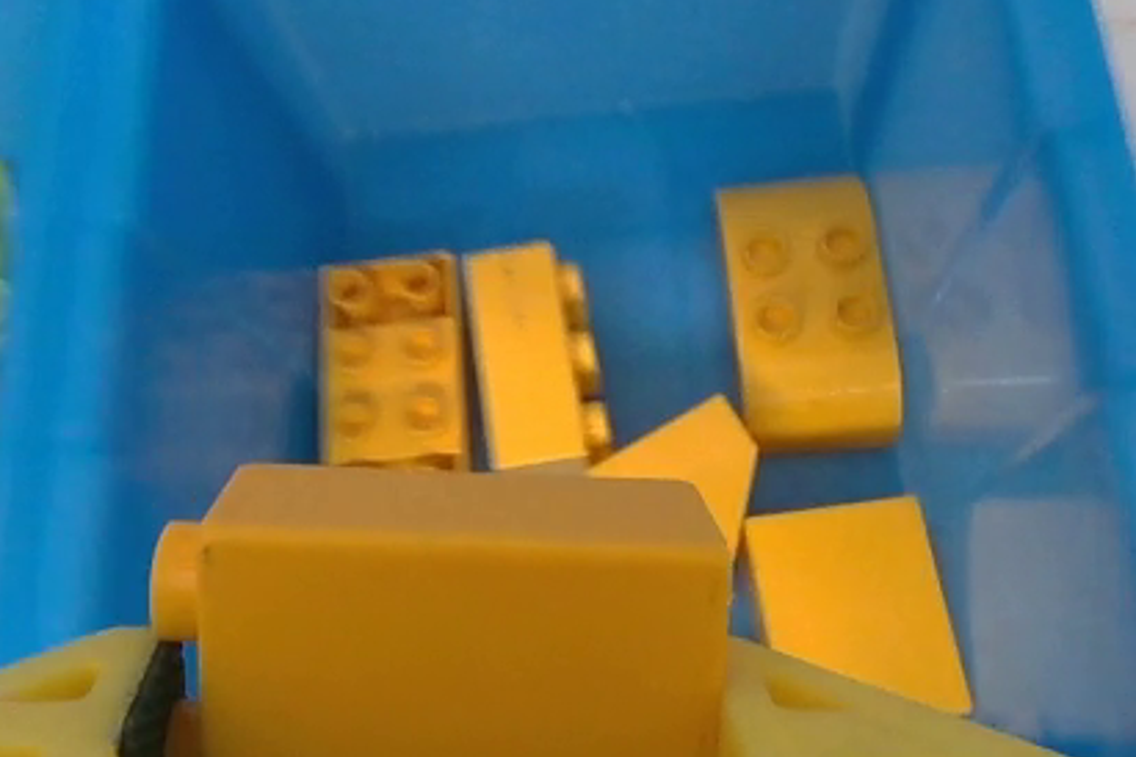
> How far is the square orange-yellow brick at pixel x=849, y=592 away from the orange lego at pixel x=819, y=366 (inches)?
1.9 in
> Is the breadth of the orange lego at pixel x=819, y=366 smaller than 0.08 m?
Yep
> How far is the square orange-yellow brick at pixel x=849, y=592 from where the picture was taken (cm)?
19.8 cm
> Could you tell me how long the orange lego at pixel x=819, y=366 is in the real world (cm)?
6.0 cm
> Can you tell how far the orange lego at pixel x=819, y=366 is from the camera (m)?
0.224 m
